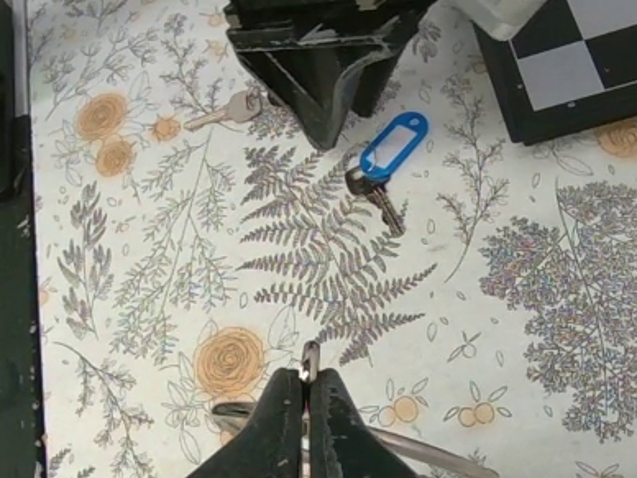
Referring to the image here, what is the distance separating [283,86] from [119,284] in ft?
0.50

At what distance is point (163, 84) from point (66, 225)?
117mm

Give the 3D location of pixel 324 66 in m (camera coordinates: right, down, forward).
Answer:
(0.002, -0.082, 0.348)

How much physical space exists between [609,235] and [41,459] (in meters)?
0.32

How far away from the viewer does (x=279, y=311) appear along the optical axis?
0.38 m

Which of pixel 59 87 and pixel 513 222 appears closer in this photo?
pixel 513 222

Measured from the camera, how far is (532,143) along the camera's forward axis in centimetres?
37.2

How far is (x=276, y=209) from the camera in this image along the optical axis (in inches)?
16.31

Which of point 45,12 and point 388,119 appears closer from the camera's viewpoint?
point 388,119

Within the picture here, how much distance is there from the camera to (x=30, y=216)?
0.47 meters

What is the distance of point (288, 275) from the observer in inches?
15.38

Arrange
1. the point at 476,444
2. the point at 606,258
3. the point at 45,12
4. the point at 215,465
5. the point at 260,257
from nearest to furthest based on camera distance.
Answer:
the point at 215,465, the point at 476,444, the point at 606,258, the point at 260,257, the point at 45,12

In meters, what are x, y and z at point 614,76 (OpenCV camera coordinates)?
(0.151, -0.082, 0.370)

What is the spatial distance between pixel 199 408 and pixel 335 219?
0.13 m

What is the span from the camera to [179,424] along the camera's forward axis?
0.36 meters

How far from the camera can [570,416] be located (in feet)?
1.03

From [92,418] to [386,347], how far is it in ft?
0.55

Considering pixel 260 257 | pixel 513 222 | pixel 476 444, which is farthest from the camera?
pixel 260 257

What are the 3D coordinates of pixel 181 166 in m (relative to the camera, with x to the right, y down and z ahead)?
(-0.086, -0.045, 0.450)

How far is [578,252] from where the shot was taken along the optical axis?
1.151 ft

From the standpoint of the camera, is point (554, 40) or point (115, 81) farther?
point (115, 81)

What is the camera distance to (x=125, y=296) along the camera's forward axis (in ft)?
1.36

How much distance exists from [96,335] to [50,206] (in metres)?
0.11
